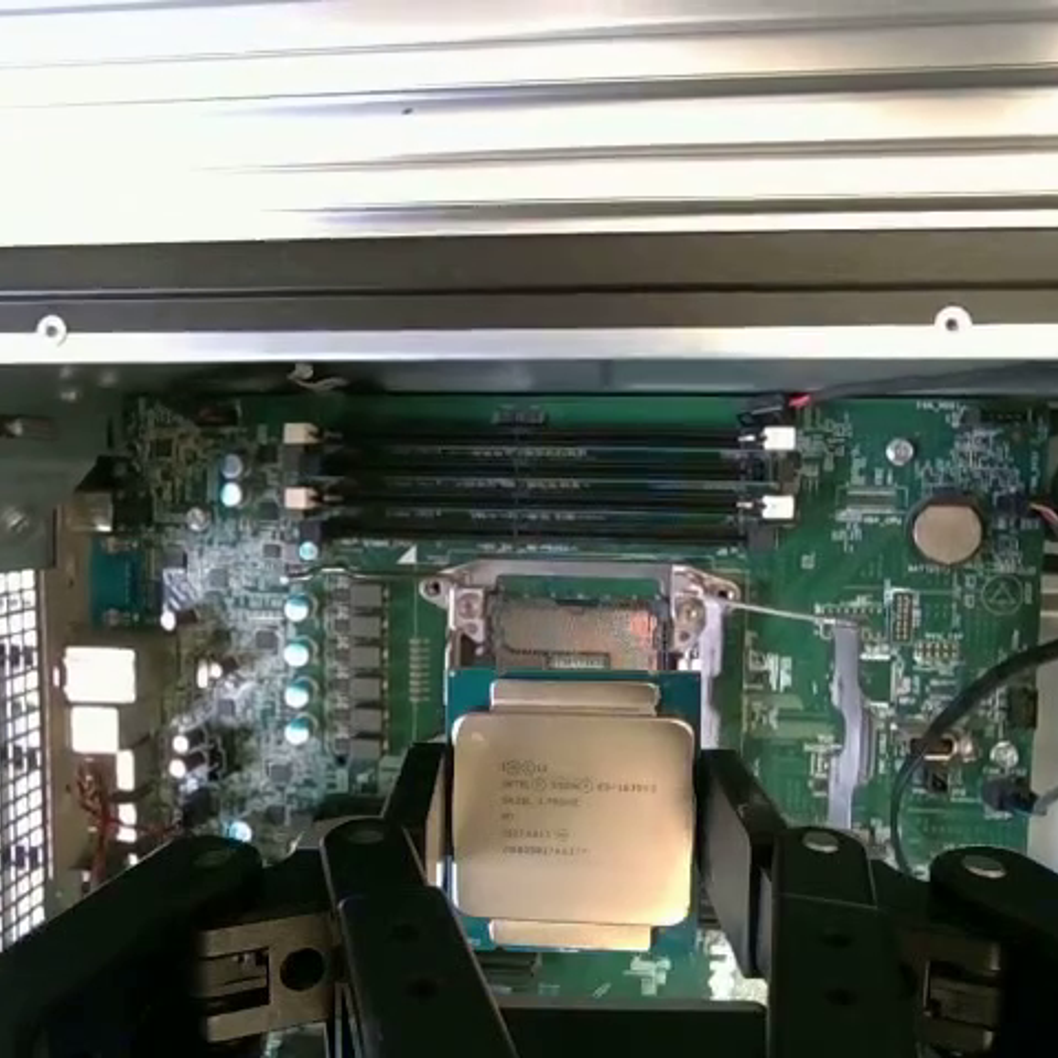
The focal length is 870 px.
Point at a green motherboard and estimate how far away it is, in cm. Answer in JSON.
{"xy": [289, 527], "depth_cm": 29.2}
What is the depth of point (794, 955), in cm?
7.9
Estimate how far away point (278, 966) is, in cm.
9.5
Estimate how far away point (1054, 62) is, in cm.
27.9
